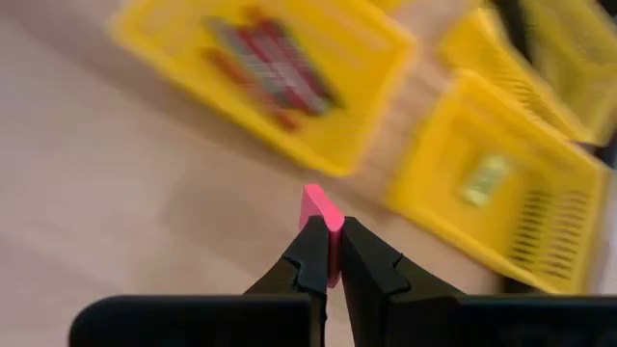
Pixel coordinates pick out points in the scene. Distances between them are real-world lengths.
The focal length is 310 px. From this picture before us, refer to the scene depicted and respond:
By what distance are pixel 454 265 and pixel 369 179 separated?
101 millimetres

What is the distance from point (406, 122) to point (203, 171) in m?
0.170

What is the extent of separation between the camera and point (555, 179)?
0.870 ft

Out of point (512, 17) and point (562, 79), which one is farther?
point (562, 79)

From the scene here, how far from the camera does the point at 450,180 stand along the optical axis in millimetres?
267

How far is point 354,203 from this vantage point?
245 mm

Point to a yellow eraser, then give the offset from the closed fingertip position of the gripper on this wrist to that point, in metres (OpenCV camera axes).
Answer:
(486,177), offset (0.142, -0.017, 0.158)

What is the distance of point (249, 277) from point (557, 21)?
352 millimetres

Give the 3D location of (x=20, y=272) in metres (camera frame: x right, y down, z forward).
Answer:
(-0.170, 0.057, 0.185)

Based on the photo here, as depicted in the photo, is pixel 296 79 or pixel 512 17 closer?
pixel 296 79

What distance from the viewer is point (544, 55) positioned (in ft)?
1.019

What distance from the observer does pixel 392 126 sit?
0.871 ft

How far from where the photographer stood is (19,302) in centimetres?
18.3

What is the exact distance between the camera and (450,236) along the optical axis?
0.224m

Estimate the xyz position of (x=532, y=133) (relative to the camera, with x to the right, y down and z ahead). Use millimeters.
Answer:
(174, -33, 241)

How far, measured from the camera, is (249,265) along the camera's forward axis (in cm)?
21.8

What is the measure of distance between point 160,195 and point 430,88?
23.9 centimetres
